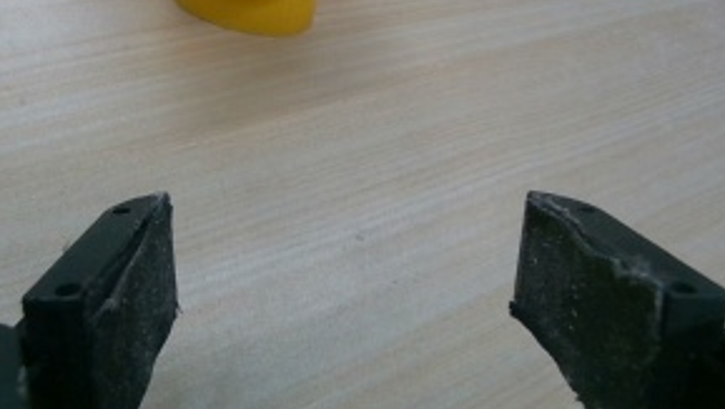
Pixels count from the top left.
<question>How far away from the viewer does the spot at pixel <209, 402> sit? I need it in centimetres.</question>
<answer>about 12 centimetres</answer>
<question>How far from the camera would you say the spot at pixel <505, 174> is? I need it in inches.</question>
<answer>about 7 inches</answer>
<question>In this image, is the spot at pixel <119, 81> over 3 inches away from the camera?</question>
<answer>yep</answer>
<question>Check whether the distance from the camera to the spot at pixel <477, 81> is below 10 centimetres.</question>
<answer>nope</answer>
